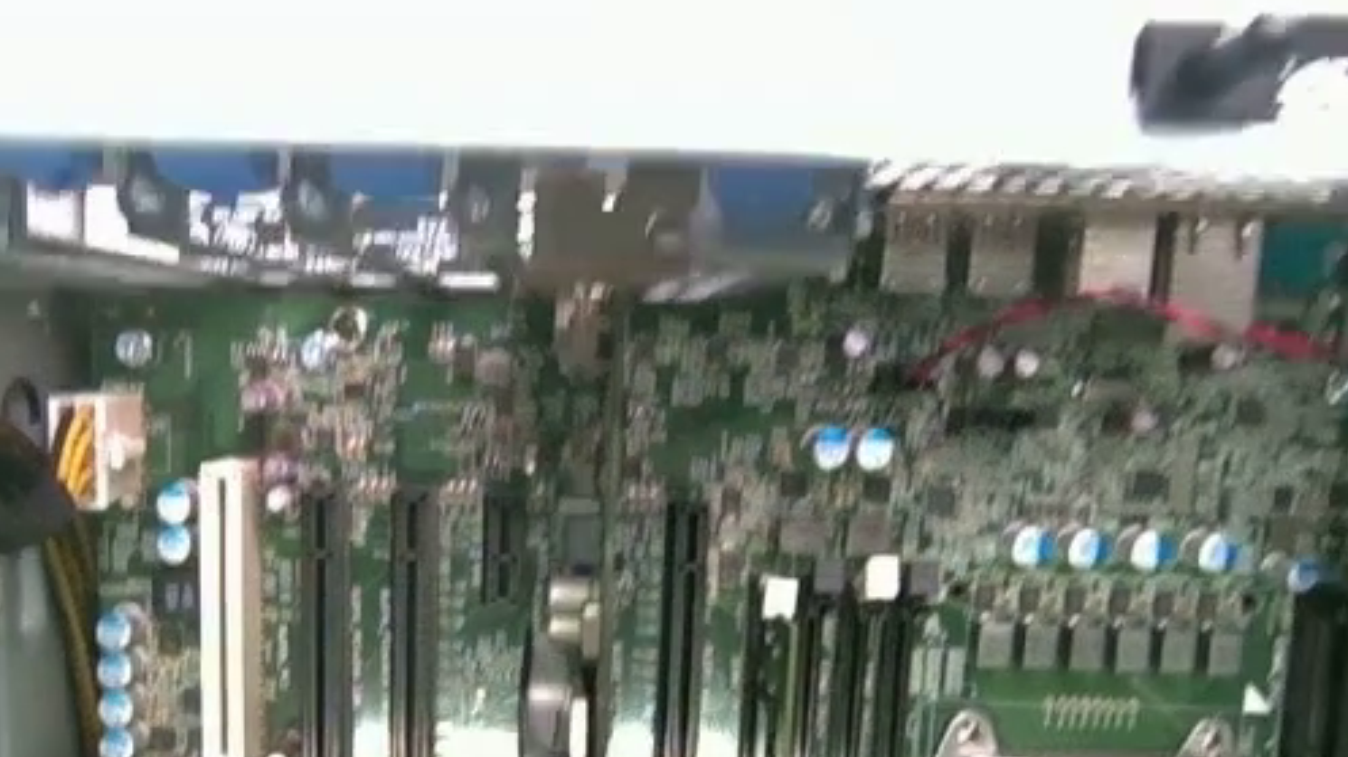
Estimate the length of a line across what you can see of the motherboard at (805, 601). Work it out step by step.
True span: about 27.5 cm
Endpoints: (101, 571), (1293, 622)
Span in pixels = sqrt((1293 - 101)^2 + (622 - 571)^2) = 1193 px
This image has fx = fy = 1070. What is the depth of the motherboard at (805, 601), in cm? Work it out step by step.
Depth = focal length * true span / span in pixels = 1070 * 27.5 / 1193 = 24.7 cm
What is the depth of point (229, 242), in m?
0.139
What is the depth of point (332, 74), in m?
0.087
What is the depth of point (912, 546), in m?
0.243
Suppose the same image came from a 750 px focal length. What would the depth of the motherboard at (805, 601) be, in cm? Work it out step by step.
Depth = focal length * true span / span in pixels = 750 * 27.5 / 1193 = 17.3 cm
